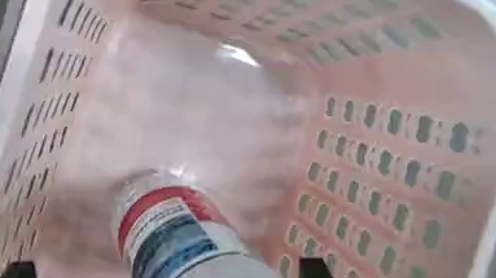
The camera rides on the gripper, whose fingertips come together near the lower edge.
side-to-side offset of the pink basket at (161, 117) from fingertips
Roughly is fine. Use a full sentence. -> The arm's lateral step to align the jaws with the pink basket at (161, 117) is 18 millimetres to the left.
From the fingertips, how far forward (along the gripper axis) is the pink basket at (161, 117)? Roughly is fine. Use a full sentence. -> Along the tool axis, the pink basket at (161, 117) sits beyond the tool tip by 183 millimetres.
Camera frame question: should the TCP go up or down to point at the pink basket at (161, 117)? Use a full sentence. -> To be aimed dead at the pink basket at (161, 117), I should move in my camera view up.
